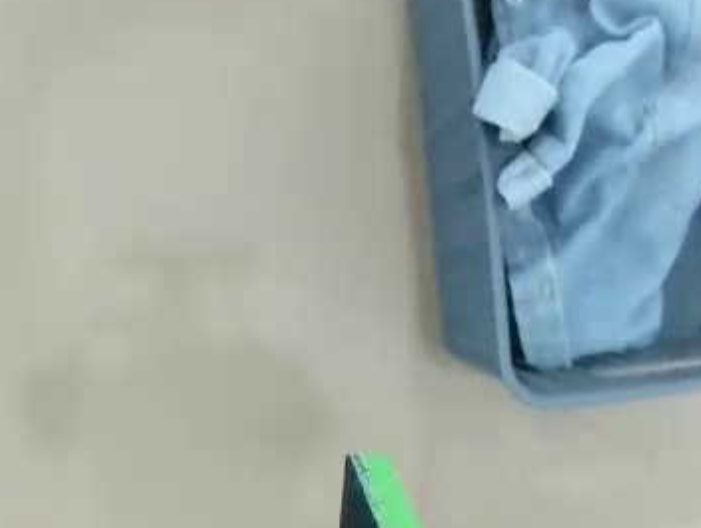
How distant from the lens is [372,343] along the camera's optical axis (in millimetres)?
440

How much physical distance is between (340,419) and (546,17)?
265 millimetres

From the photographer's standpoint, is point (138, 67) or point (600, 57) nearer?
point (600, 57)

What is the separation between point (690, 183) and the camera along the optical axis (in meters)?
0.37

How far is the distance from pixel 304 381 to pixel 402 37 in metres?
0.23

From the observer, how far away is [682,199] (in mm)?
373

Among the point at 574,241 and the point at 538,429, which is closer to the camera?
the point at 574,241

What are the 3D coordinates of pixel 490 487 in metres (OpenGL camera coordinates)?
(0.092, -0.142, -0.449)

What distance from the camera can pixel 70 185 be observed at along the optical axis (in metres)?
0.42

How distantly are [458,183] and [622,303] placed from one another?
11.3cm

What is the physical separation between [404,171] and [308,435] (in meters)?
0.17

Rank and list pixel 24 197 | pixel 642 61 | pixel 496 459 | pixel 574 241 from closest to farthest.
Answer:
pixel 642 61 → pixel 574 241 → pixel 24 197 → pixel 496 459

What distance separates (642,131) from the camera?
324mm

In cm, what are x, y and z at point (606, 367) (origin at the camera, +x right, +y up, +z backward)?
(15.0, -5.8, -40.3)

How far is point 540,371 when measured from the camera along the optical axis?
392 millimetres

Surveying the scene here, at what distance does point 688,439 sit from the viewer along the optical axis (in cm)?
47.4

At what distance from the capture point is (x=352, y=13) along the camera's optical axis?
1.469 ft

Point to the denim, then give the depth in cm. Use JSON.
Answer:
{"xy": [616, 73], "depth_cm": 30.5}
